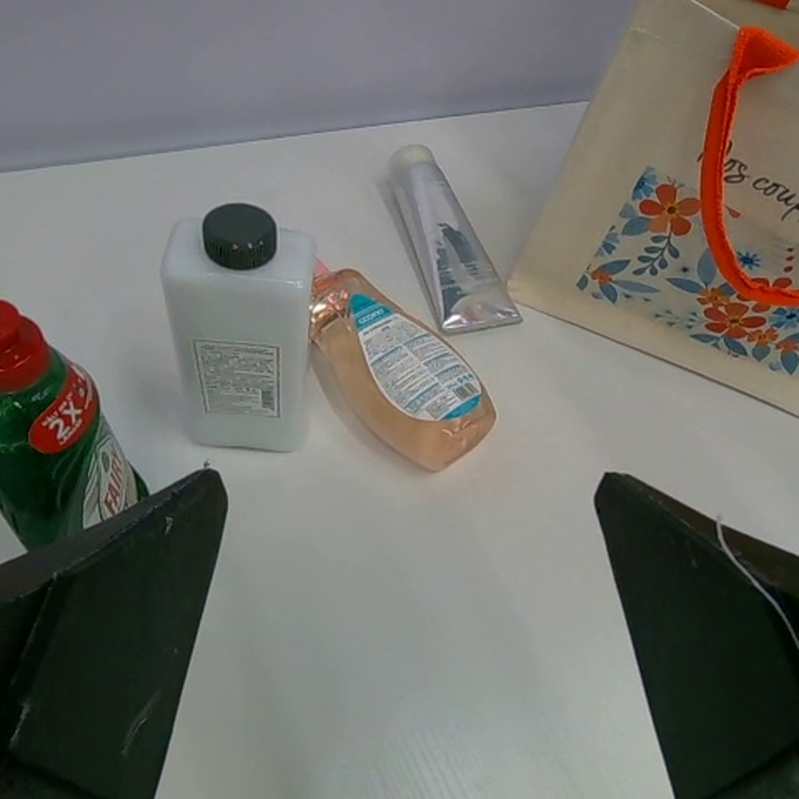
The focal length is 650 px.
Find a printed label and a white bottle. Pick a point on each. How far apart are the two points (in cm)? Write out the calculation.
Printed label: pixel (421, 375), depth: about 44.4 cm
White bottle: pixel (237, 273), depth: about 31.6 cm
Offset in the image plane: about 10.0 cm
Depth offset = 44.4 - 31.6 = 12.8 cm
Distance = sqrt(offset in the image plane^2 + depth offset^2) = sqrt(10.0^2 + 12.8^2) = 16.2 cm
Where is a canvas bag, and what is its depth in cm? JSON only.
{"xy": [794, 287], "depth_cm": 48.6}
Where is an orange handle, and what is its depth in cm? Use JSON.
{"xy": [761, 54], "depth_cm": 36.6}
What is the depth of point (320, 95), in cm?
66.9
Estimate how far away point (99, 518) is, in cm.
31.2
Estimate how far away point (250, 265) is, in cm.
31.6
